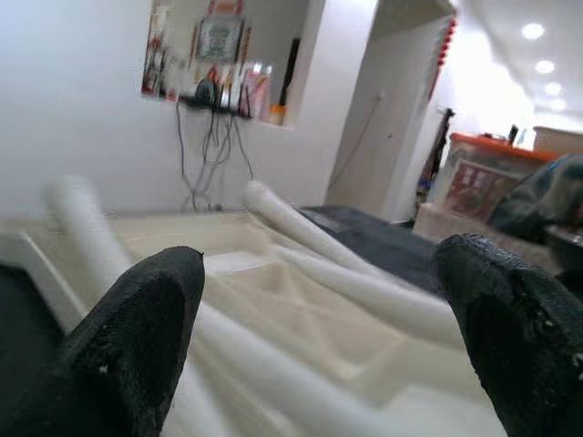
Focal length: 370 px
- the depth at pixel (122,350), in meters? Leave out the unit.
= 0.062
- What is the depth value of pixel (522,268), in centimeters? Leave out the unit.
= 7.1
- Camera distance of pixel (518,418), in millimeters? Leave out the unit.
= 67
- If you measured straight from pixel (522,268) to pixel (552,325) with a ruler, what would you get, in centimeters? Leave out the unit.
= 1.3
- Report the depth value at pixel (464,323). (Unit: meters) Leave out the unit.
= 0.084
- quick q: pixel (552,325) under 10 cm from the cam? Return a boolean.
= true
